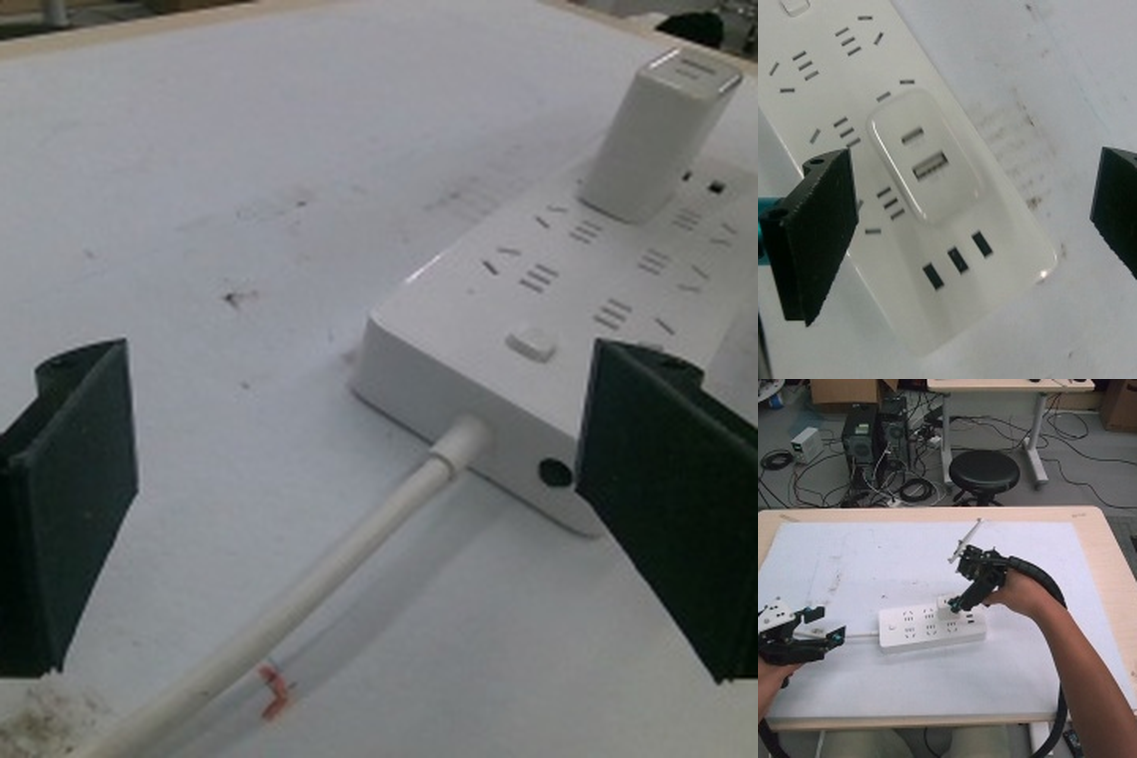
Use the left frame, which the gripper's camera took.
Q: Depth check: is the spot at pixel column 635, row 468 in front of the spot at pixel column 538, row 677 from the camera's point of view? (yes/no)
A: yes
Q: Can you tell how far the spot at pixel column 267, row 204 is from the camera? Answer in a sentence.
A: Along the camera's viewing axis, the spot at pixel column 267, row 204 is 0.294 m out.
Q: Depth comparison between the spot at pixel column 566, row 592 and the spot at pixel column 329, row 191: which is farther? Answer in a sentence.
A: Seen from the camera, of the spot at pixel column 566, row 592 and the spot at pixel column 329, row 191 the further one is the spot at pixel column 329, row 191.
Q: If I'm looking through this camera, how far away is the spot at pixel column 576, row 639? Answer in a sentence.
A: The spot at pixel column 576, row 639 is at a depth of 0.171 m.
